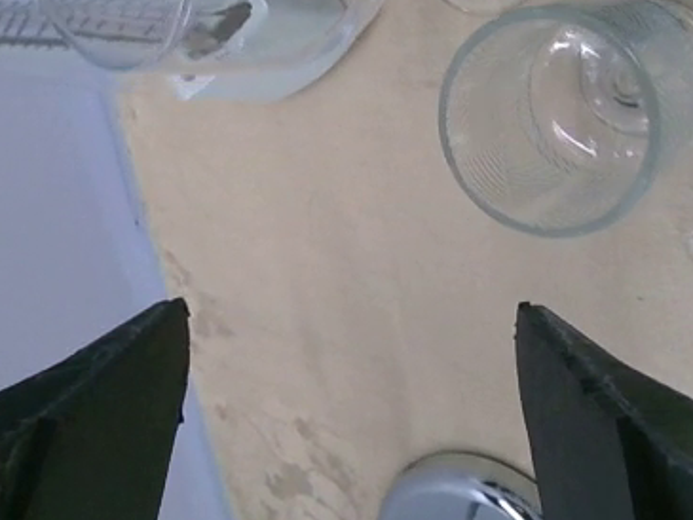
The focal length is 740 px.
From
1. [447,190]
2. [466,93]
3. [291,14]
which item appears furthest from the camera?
[447,190]

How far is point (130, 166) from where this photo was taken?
52.5 centimetres

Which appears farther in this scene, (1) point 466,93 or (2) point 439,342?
(2) point 439,342

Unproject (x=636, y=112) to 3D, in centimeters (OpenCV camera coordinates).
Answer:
(12.1, -6.1, 29.7)

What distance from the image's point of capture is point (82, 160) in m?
0.540

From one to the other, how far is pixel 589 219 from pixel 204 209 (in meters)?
0.325

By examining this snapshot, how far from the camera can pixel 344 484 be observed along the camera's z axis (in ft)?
1.641

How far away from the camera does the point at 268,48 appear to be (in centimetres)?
19.1

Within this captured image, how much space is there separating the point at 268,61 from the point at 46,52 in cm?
13.2

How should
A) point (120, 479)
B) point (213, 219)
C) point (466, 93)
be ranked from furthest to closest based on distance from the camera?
point (213, 219), point (466, 93), point (120, 479)

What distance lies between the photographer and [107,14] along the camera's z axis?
18.7cm

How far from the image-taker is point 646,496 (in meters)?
0.075

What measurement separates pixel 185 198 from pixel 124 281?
0.351 ft

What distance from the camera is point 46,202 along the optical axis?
52.2 cm

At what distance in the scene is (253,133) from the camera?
43.8 centimetres

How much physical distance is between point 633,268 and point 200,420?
1.209 feet

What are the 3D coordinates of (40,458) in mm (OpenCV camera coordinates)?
(-33, 21, 85)

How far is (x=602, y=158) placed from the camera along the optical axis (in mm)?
312

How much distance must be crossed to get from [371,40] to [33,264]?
29.4cm

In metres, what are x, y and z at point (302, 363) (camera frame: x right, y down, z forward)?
(-0.027, 0.065, 0.482)

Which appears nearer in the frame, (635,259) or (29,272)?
(635,259)

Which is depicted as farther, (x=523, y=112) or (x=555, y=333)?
(x=523, y=112)

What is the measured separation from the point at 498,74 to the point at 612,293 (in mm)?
148
